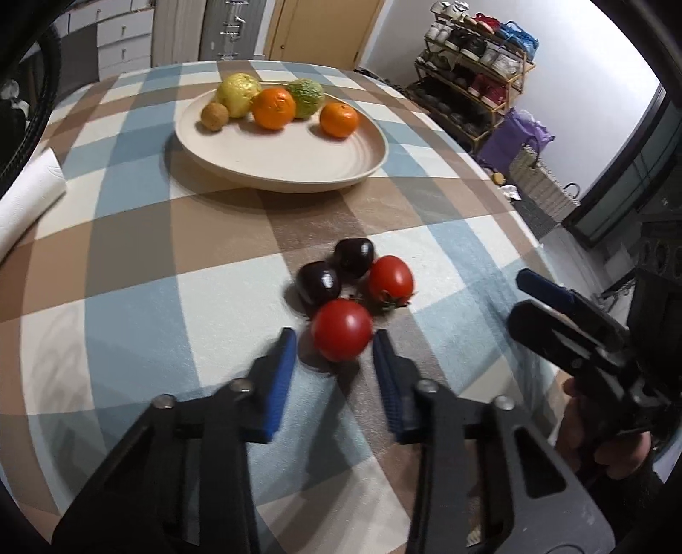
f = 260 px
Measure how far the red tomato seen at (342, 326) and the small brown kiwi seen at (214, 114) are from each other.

21.0 cm

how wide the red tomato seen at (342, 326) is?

2.8 cm

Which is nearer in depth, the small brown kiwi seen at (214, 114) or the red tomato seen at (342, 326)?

the red tomato

